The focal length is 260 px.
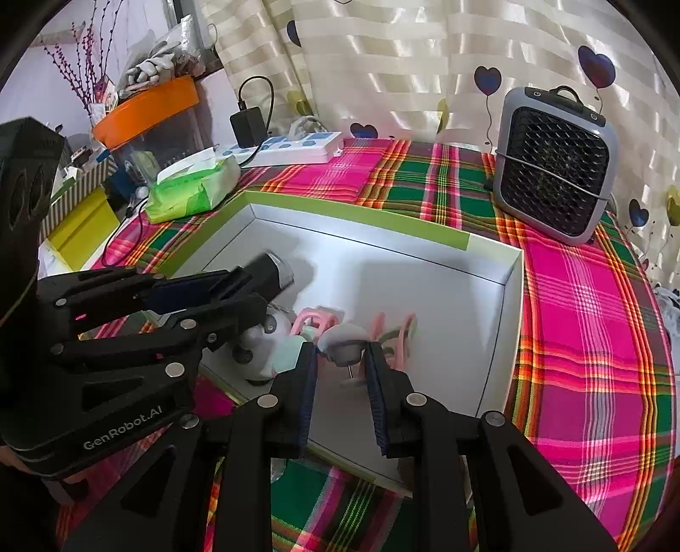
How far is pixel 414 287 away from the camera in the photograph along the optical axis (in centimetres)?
17.1

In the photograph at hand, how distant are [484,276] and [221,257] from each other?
22.0 cm

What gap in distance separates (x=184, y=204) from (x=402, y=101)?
13.32 inches

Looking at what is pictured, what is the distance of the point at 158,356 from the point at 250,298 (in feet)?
0.19

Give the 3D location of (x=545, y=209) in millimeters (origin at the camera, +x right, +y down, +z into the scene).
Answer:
(183, -67, 172)

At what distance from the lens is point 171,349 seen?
81mm

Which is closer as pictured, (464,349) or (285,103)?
(464,349)

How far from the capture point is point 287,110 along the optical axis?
1.249 ft

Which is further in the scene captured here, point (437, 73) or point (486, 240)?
point (437, 73)

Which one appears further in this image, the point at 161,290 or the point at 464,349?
the point at 464,349

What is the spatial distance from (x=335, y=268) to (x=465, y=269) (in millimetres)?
94

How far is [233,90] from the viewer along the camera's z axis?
0.39 m

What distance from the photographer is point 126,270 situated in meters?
0.12

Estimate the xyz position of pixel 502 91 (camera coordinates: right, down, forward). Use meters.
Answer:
(0.222, -0.263, 0.228)

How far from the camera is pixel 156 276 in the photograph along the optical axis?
121mm

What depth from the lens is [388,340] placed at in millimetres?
135

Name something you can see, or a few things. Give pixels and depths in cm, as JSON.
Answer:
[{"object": "orange tray", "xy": [147, 108], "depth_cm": 29.6}, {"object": "small grey suction hook", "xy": [342, 340], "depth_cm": 11.3}]

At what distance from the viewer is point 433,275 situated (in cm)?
17.5
